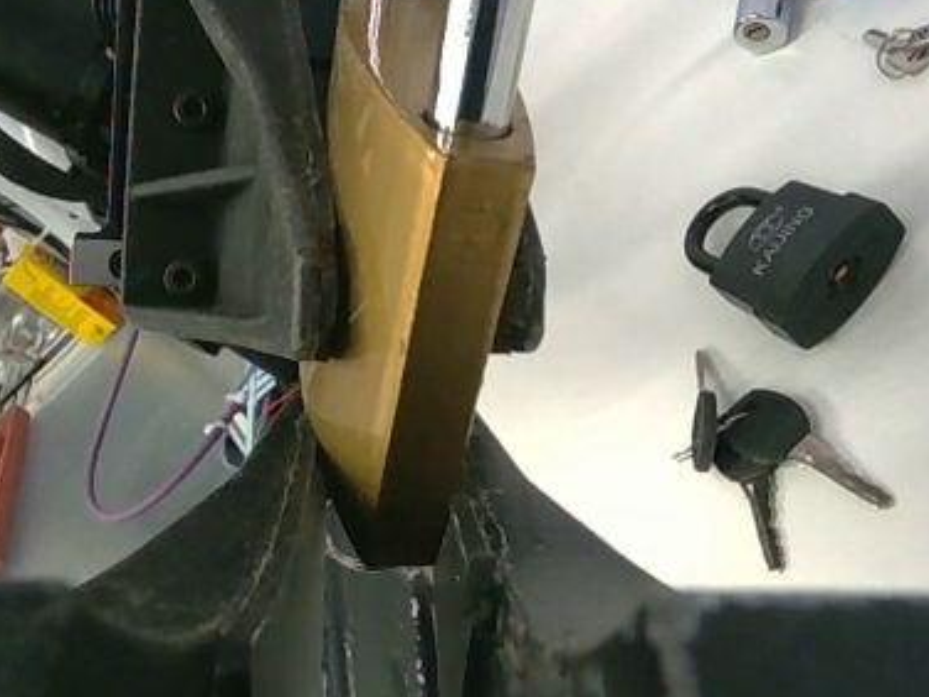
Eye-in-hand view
Can you estimate how wide the black padlock actually is? Reply in plain English.
Answer: A grasp on the black padlock requires a jaw opening of about 0.052 meters.
From the camera, how far is the key seen at (x=772, y=433)? Reply in plain English.
Answer: The key seen at (x=772, y=433) lies at roughly 0.330 meters from the camera.
